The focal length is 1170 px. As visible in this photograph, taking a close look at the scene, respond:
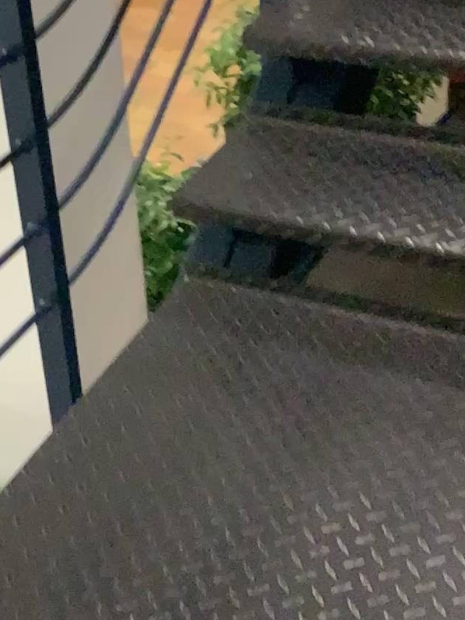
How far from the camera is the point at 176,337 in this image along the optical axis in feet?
6.25

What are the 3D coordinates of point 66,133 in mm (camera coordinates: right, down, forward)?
(-460, -491, 3222)

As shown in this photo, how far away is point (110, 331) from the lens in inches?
148

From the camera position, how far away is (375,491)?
1595 millimetres

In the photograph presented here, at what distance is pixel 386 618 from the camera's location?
1.42 m

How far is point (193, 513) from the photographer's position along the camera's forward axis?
62.0 inches

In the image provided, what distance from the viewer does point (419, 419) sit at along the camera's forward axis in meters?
1.71

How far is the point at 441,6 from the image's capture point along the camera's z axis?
2100 mm

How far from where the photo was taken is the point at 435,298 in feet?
6.03

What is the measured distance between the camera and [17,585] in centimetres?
148

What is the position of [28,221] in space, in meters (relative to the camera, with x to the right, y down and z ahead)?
(-0.29, -0.12, 1.63)

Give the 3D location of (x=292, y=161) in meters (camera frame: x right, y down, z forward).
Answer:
(0.10, -0.26, 2.01)
